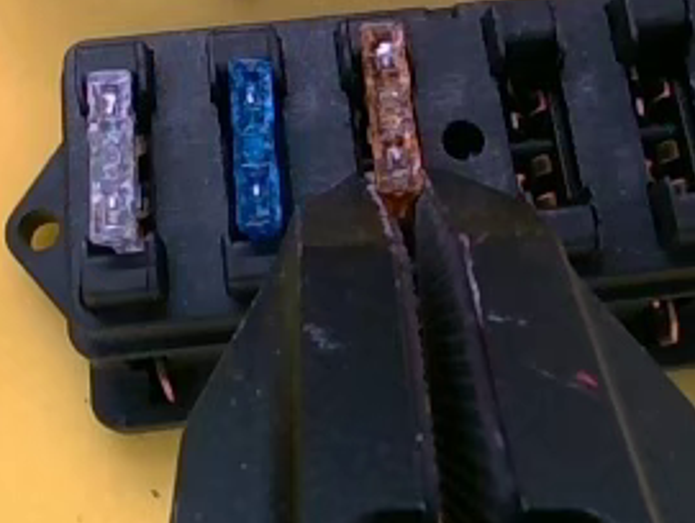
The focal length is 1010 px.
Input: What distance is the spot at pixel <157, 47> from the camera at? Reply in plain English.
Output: About 11.6 centimetres.
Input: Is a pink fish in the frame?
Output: no
